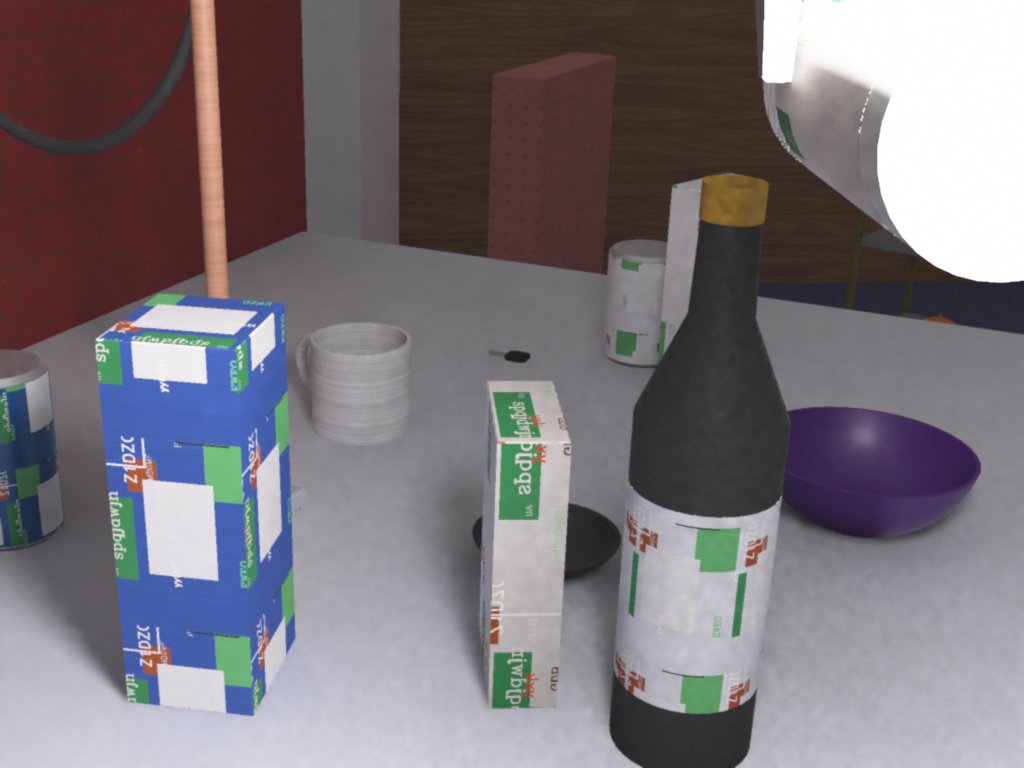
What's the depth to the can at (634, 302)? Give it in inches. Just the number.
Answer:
46
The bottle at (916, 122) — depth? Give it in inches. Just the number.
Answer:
11
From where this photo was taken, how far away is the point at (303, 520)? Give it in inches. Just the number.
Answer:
35
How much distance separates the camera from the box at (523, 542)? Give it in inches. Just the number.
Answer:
26
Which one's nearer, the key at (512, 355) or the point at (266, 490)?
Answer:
point at (266, 490)
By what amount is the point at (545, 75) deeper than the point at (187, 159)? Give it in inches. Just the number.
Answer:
60
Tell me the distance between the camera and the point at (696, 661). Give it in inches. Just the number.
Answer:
24
